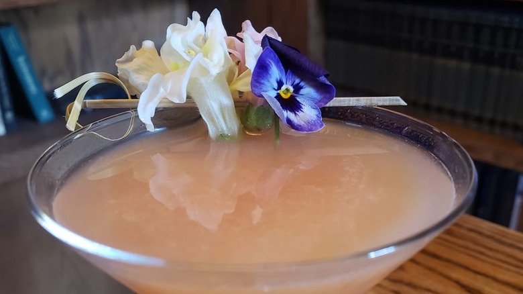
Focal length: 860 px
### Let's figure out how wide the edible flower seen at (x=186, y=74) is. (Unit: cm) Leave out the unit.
3.0

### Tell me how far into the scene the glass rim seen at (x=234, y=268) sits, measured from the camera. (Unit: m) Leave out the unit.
0.186

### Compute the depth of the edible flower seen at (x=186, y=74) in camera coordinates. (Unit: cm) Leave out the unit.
22.4

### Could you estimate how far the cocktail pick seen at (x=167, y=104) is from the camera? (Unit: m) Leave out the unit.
0.243

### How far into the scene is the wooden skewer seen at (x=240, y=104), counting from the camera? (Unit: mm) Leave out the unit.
252

